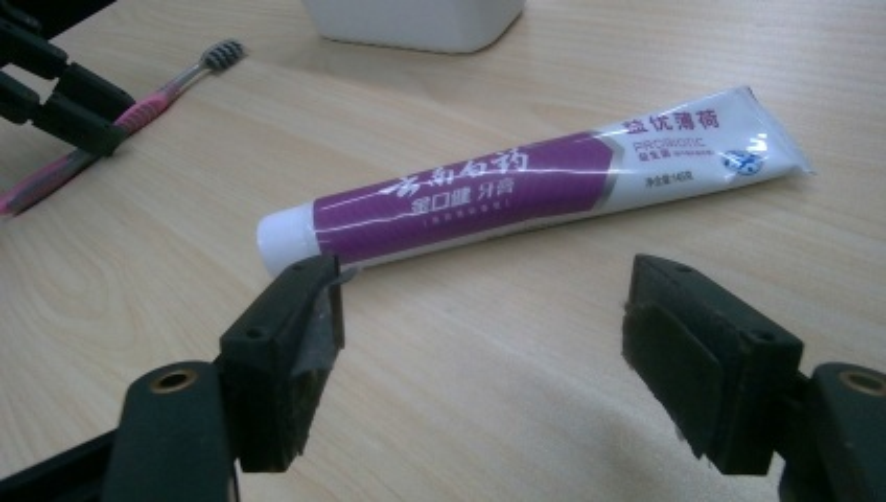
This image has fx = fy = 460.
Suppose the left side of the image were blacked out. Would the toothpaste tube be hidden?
no
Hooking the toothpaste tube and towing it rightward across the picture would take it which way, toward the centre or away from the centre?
away from the centre
